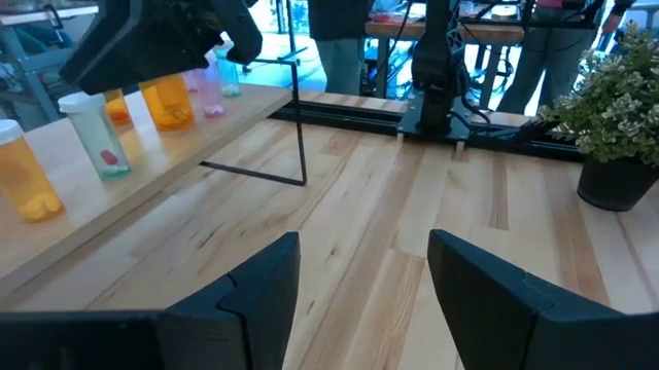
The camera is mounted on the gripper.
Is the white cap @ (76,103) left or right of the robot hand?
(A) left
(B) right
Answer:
(A)
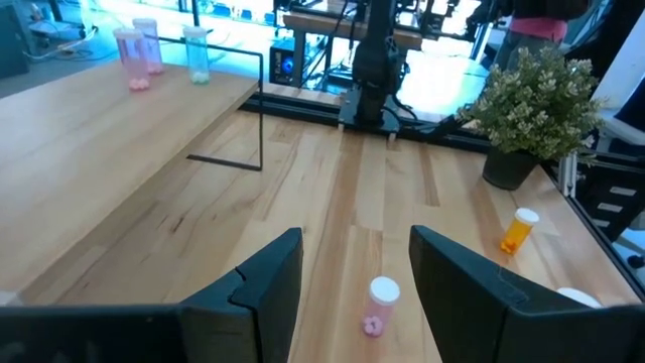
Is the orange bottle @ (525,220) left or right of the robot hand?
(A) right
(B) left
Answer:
(A)
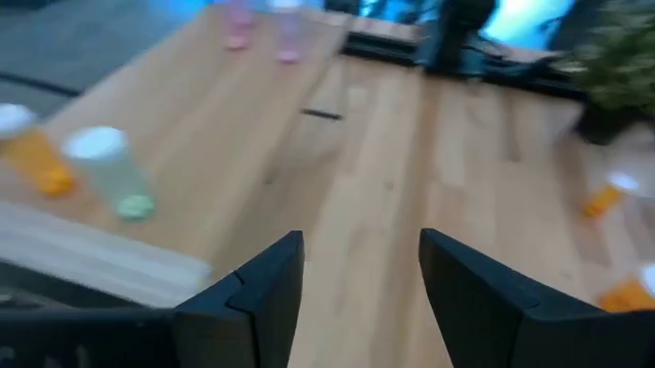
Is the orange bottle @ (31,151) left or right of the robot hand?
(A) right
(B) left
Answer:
(B)
